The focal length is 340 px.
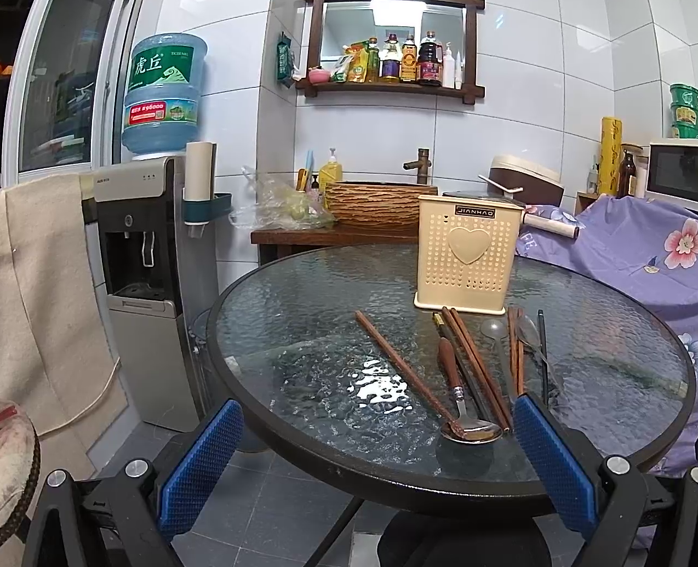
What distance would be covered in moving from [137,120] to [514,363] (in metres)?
1.082

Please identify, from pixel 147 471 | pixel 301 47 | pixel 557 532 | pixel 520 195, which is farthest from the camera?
pixel 301 47

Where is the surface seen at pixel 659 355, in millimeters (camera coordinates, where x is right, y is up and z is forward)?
(430, -95, 310)

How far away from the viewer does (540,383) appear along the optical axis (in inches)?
11.28

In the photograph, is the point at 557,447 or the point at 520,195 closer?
the point at 557,447

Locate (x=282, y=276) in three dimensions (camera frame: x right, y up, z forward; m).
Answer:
(-0.121, 0.013, 0.608)

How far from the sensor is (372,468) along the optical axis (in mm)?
201

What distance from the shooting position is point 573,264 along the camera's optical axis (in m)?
0.825

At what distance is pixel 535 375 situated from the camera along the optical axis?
0.301 meters

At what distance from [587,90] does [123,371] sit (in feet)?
7.480

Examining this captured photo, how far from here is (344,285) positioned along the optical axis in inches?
22.42

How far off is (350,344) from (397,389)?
9.4 centimetres

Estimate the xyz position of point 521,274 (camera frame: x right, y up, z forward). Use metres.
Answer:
(0.370, 0.023, 0.658)

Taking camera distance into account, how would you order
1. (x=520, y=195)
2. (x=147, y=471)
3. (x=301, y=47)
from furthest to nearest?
1. (x=301, y=47)
2. (x=520, y=195)
3. (x=147, y=471)

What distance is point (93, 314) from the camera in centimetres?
87.2

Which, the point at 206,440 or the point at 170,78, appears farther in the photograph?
the point at 170,78

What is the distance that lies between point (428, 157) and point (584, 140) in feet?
2.557

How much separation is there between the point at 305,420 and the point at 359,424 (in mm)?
43

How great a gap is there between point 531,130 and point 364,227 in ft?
2.955

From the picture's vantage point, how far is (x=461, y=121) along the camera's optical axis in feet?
4.086

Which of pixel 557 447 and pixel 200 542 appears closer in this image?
pixel 557 447

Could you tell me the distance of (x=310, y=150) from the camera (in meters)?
1.334

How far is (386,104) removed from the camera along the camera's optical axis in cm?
126.9
